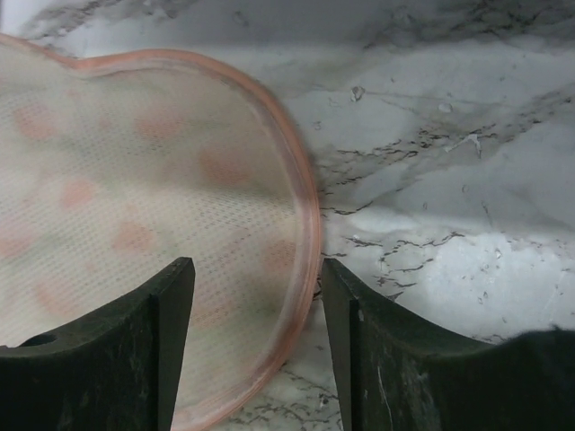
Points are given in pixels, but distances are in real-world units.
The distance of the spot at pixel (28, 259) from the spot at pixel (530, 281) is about 255 millimeters.
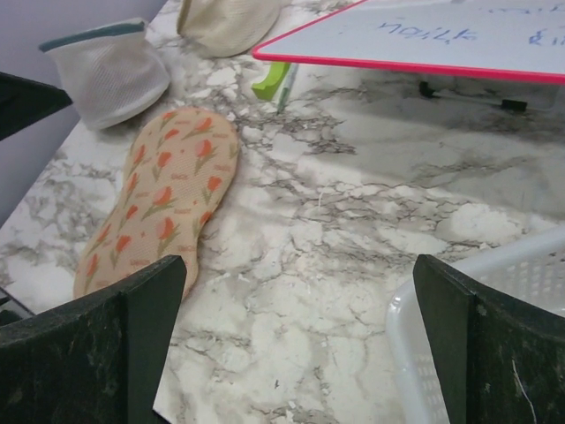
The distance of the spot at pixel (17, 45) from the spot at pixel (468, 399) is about 822 millimeters.
